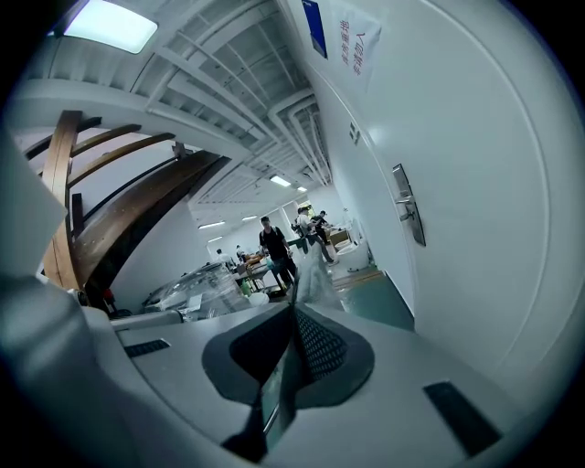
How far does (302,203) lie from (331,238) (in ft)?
4.639

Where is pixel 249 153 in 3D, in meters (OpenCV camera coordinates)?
(-0.657, -1.184, 1.789)

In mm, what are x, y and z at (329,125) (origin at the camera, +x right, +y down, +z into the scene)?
(368, -1136, 1201)

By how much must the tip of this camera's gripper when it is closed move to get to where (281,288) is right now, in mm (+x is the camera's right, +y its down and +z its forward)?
(-221, 883, 2190)

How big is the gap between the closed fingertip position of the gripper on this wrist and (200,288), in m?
1.006

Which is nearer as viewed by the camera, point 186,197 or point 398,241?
point 398,241

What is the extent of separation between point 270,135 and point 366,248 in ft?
8.085

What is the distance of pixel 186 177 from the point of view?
39.49 inches

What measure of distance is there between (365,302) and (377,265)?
1053 millimetres

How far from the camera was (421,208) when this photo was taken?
1.245 feet

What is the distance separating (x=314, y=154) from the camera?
2.455 m

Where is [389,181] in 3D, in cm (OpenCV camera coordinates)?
(45.2, -25.1, 55.4)

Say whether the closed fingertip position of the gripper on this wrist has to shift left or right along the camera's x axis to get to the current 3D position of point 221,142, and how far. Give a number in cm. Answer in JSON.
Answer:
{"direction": "left", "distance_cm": 83.2}

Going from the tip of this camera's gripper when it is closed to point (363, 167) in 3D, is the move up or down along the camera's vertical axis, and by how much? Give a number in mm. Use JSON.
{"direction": "up", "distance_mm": 550}

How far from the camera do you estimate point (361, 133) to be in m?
0.574

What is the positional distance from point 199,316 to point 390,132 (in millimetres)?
1332

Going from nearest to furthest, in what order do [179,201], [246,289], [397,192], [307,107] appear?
[397,192] < [307,107] < [246,289] < [179,201]

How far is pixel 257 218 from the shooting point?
160.77 inches

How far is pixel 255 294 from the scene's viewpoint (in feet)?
5.555

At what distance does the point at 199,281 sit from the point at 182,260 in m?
1.440

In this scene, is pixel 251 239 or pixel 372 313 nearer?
pixel 372 313

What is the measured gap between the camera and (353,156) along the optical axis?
1.011 m

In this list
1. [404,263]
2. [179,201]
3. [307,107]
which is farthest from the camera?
[179,201]

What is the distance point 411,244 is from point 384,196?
337 millimetres

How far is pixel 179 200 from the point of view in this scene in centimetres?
199.8

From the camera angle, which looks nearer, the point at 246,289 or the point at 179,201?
the point at 246,289

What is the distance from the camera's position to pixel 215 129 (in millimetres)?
1202
